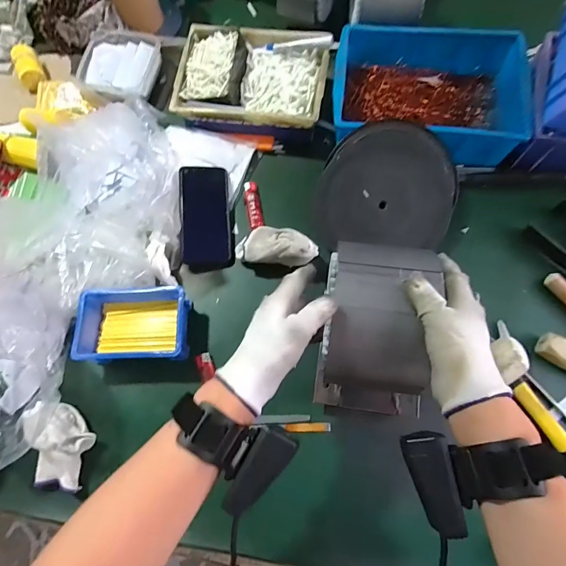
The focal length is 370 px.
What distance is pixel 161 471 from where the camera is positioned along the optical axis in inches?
10.59

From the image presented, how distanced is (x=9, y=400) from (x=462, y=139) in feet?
2.531

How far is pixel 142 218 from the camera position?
1.939 ft

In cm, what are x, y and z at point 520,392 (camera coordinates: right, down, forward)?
(31.0, 14.3, 48.5)

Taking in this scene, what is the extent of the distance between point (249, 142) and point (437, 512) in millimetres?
580

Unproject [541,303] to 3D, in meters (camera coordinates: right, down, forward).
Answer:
(0.379, 0.030, 0.547)

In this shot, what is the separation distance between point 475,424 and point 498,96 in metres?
0.611

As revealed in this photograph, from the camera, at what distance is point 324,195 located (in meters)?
0.560

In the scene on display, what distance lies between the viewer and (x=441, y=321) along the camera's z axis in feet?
1.005

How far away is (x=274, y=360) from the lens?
0.300m

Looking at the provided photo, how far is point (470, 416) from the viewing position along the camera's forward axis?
0.289 m

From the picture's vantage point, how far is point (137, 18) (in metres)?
0.747

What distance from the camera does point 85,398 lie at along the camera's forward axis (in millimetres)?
528

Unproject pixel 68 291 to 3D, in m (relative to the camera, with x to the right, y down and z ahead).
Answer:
(-0.301, 0.012, 0.523)

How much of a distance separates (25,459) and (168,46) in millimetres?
736

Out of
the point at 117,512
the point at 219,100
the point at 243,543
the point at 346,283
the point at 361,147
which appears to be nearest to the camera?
the point at 117,512

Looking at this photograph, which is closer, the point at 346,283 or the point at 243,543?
the point at 346,283

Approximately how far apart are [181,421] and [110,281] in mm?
359

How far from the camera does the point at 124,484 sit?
0.867ft

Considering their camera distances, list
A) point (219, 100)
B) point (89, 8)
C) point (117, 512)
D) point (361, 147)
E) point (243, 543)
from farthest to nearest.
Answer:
point (89, 8) → point (219, 100) → point (361, 147) → point (243, 543) → point (117, 512)

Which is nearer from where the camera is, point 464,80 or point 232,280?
point 232,280

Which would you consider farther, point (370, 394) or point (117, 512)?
point (370, 394)

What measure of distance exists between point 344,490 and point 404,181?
1.443ft
